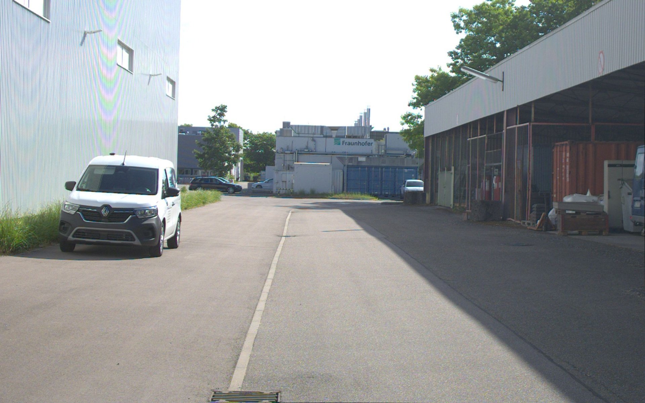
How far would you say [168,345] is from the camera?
34.4ft

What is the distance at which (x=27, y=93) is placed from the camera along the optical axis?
29.2 metres

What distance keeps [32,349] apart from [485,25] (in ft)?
227

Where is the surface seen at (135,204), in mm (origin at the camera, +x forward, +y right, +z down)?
(19967, -3206, 116)

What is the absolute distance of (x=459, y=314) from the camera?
42.0 ft

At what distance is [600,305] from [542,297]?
1188mm

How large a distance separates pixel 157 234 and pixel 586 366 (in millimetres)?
11708

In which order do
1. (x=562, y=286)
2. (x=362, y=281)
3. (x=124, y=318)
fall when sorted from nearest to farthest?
(x=124, y=318)
(x=562, y=286)
(x=362, y=281)

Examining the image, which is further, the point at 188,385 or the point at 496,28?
the point at 496,28

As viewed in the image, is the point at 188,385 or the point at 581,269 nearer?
the point at 188,385

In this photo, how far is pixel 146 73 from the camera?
1958 inches

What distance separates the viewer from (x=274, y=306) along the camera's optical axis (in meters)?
14.0

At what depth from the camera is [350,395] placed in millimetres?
8317

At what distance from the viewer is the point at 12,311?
12.2 m

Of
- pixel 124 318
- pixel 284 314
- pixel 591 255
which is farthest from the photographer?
pixel 591 255

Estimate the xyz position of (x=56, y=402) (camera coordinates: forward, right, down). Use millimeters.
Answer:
(7793, -1783, 1376)

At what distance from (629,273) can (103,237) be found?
882cm

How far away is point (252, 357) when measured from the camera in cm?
1019

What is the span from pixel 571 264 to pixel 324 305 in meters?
7.29

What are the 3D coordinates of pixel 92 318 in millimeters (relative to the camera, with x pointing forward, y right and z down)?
(12051, -2388, 1264)

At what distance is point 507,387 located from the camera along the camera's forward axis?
8436 millimetres

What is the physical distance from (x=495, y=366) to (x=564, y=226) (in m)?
23.8
